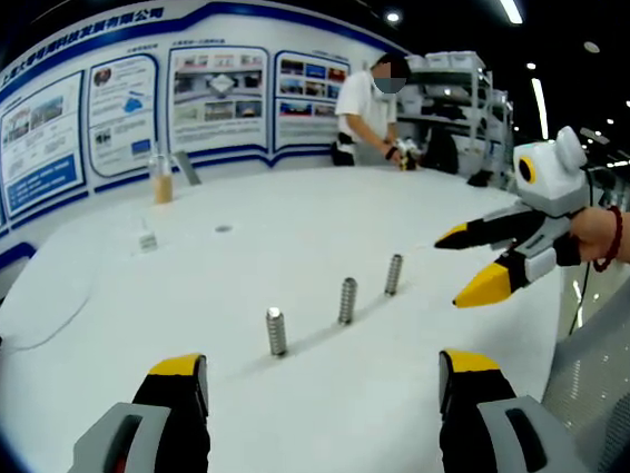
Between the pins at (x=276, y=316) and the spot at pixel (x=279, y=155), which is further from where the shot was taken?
spot at pixel (x=279, y=155)
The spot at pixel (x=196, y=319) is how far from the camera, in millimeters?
246
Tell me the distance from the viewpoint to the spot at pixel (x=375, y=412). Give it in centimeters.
15.2
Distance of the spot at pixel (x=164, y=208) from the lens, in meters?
0.649
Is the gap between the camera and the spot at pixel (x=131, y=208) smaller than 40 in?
yes
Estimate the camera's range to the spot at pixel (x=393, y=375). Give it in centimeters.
18.6
